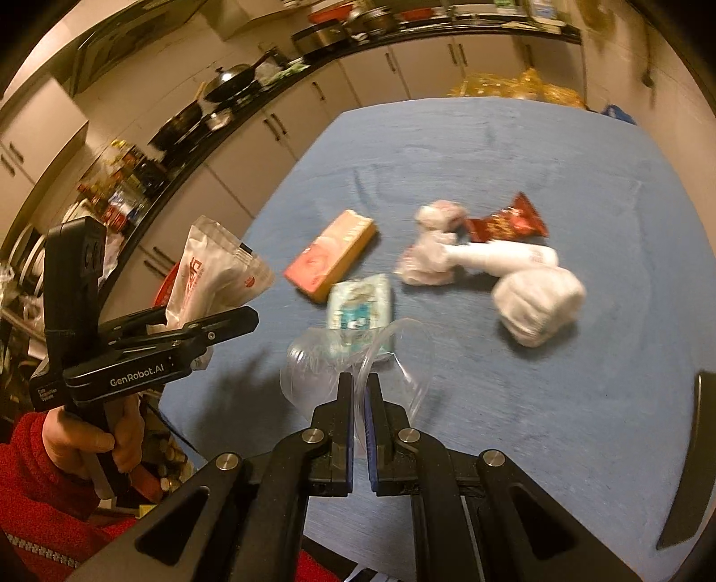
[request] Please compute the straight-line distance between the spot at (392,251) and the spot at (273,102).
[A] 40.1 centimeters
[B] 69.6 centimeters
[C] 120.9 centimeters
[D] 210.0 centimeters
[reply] C
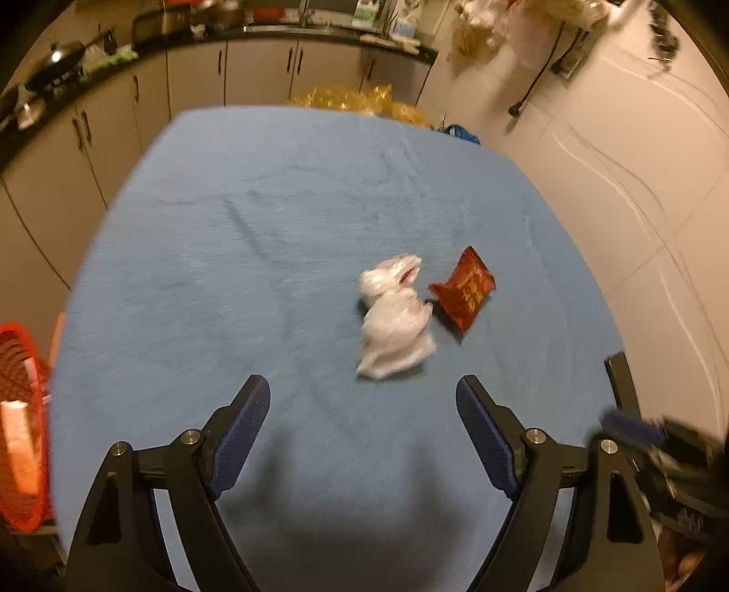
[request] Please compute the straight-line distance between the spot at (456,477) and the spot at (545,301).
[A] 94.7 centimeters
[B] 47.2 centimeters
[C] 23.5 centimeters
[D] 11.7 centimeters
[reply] C
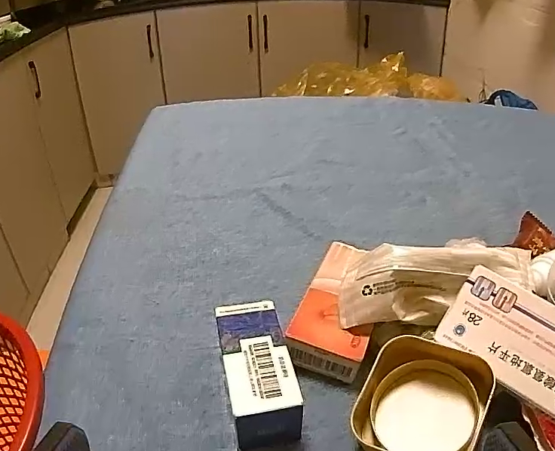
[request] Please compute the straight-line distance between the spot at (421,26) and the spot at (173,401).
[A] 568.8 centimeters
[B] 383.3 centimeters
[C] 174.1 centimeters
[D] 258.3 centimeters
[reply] C
